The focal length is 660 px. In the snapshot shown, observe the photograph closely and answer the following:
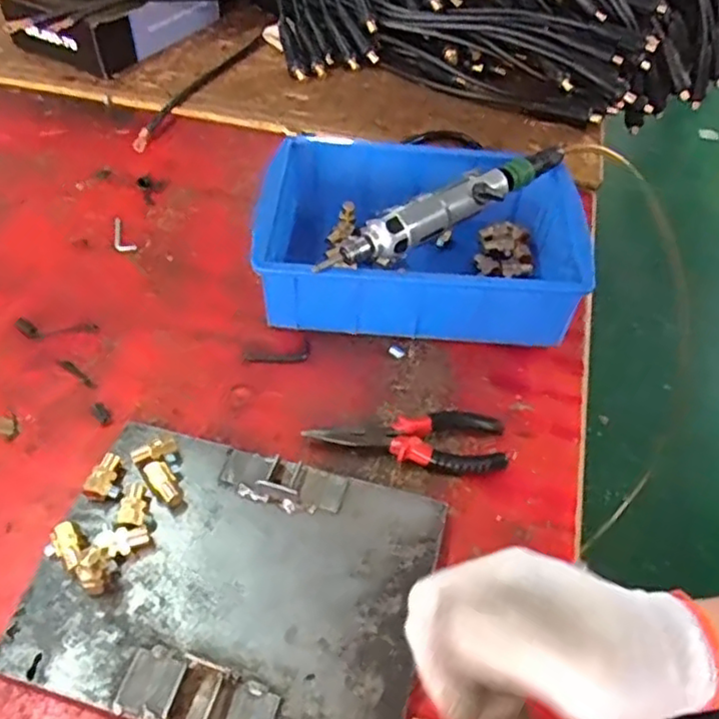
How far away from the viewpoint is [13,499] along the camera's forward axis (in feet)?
1.603

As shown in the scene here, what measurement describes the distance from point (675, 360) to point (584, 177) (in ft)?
3.191

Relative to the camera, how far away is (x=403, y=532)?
1.540 ft

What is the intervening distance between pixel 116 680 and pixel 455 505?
256 mm

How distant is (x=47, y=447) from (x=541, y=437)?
39.9 centimetres

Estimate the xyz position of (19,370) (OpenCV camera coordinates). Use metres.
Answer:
(-0.293, 0.009, 0.569)

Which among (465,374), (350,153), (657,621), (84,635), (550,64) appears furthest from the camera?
(550,64)

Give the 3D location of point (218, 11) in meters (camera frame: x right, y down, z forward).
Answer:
(-0.215, -0.533, 1.009)

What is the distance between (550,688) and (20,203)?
2.280 ft

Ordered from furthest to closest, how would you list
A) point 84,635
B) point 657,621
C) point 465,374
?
point 465,374 → point 84,635 → point 657,621

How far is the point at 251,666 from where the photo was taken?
0.407 meters

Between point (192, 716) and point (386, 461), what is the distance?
0.222 meters

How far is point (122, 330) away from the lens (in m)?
0.600

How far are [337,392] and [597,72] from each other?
0.587 m

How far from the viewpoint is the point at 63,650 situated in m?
0.407

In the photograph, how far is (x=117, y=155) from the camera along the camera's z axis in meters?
0.774

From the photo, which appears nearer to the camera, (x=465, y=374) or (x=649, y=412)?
(x=465, y=374)

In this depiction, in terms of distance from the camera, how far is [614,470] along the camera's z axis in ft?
4.398

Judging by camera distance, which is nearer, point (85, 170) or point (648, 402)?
point (85, 170)

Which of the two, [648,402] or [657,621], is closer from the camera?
[657,621]

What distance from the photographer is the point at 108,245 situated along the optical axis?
67.5 centimetres

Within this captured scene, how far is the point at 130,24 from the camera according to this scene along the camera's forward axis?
87.9 centimetres

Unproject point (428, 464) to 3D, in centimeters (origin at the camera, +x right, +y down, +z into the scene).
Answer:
(5.4, 8.2, 51.6)
